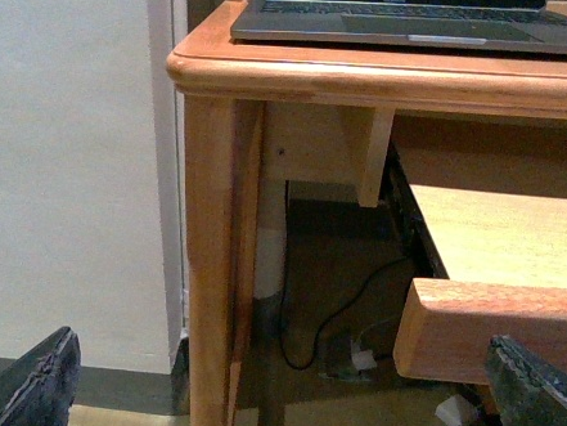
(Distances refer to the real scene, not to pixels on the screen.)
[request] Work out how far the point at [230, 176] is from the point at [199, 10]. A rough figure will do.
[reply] 38 centimeters.
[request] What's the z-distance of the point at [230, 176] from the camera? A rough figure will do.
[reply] 39 centimeters.
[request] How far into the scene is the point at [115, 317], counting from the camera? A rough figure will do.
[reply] 83 centimeters.
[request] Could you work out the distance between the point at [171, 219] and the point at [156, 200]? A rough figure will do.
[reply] 5 centimeters.
